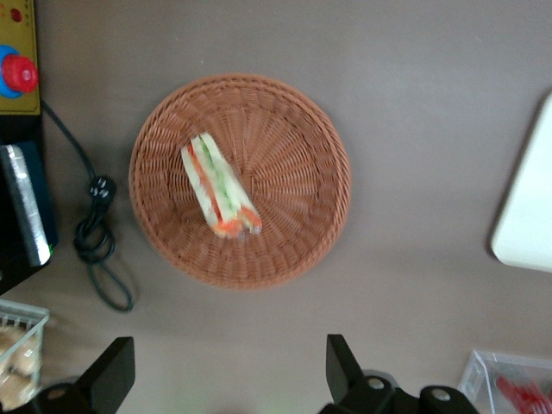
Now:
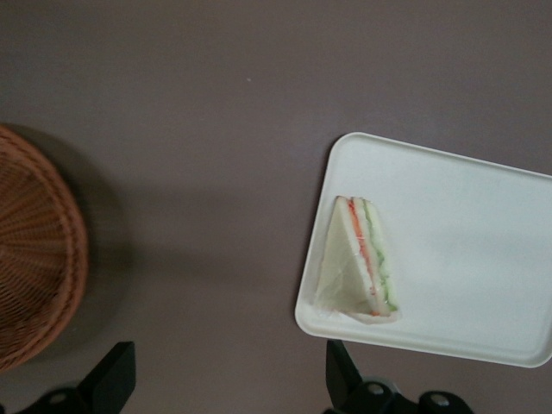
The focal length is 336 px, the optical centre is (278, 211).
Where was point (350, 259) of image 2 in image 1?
out of view
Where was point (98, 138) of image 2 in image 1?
[343, 98]
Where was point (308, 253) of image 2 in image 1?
[508, 191]
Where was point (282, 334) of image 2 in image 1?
[477, 259]
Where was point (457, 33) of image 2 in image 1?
out of view
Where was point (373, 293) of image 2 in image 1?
out of view
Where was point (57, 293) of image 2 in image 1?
[312, 226]
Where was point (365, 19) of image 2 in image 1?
out of view
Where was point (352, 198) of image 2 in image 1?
out of view
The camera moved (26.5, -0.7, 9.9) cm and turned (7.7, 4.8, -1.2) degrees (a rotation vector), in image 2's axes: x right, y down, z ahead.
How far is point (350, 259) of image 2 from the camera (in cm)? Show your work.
Match in image 1: out of view, so can't triangulate
Estimated depth ≈ 37.5 cm
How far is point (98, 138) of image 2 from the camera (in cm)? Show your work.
Match in image 1: (343, 98)
Lens distortion: small
Without the rotation = (343, 98) rotated by (-7.7, -4.8, 1.2) degrees = (314, 148)
Disparity in x = 314 - 98 = 216 px
Pixels from centre = 314 - 278 = 36 px
Depth = (focal length · move right - pixels from centre · move ahead) / disparity = (336 · 26.5 - 36 · 9.9) / 216 = (8904 - 356.4) / 216 = 8547.6 / 216 = 39.6 cm
